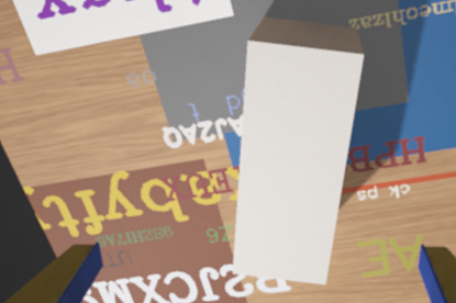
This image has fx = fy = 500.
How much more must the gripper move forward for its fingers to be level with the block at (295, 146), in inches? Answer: 2.6
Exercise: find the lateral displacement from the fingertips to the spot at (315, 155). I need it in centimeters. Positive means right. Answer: 1.8
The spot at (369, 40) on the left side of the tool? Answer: No
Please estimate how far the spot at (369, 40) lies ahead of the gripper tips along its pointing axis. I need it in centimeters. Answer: 11.7
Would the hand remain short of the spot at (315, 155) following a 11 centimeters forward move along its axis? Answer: No
